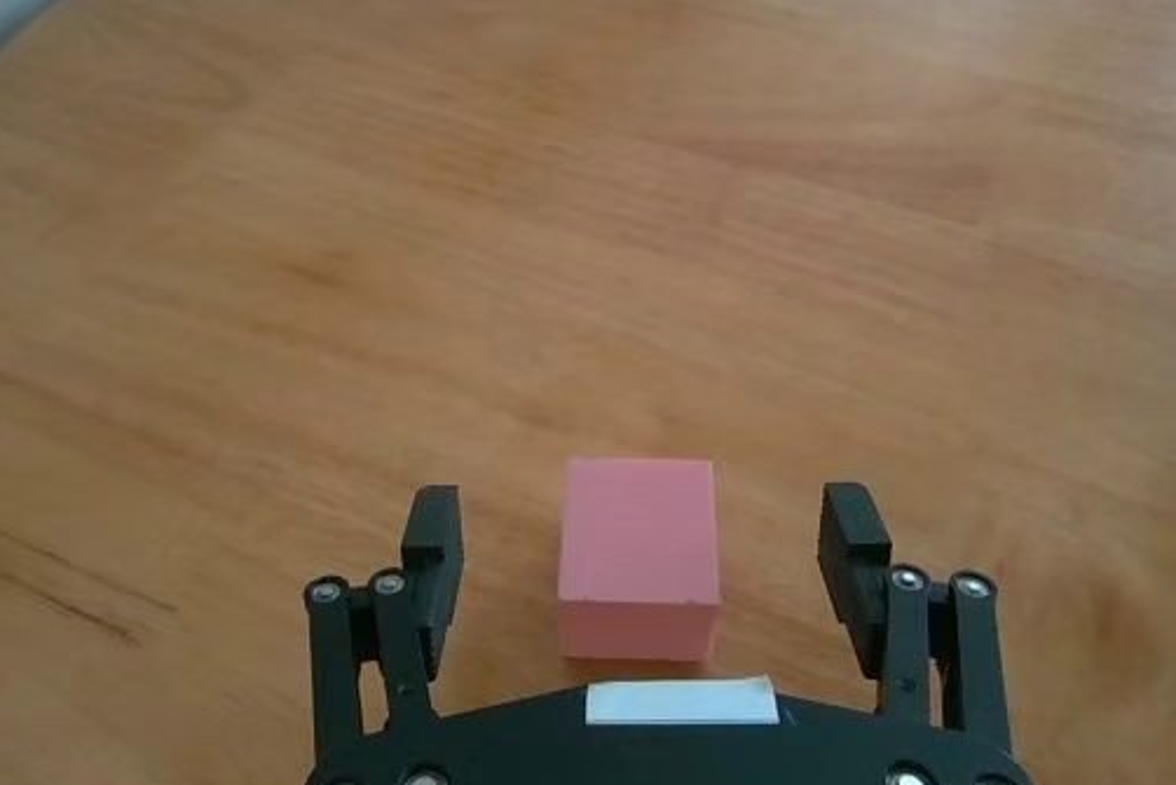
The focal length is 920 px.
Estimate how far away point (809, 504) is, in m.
0.212
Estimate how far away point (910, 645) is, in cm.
12.5
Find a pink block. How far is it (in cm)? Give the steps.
Location: (638, 561)
Opposite edges: (638, 460), (638, 657)
Apparent size = 657 - 460 = 197 px
Physical size ≈ 4.0 cm
Distance from the camera = focal length · physical size / apparent size = 920 · 4.0 / 197 = 18.7 cm
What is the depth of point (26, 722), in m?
0.184
